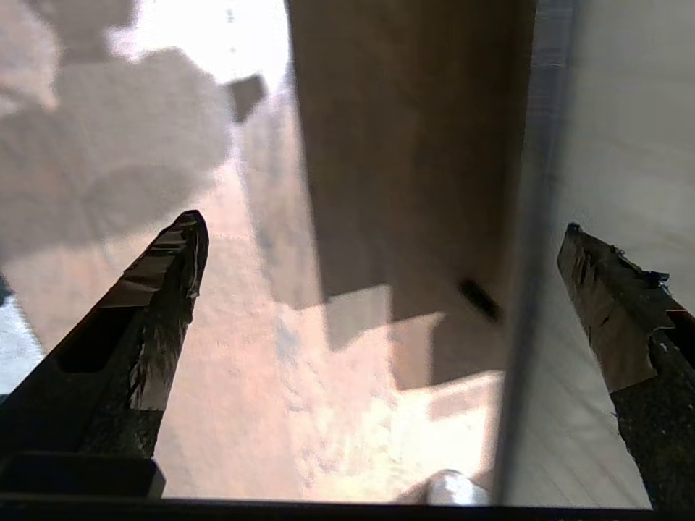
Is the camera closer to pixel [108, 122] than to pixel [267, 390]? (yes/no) Yes.
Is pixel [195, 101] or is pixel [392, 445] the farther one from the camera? Pixel [392, 445].
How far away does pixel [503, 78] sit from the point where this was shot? 429mm.
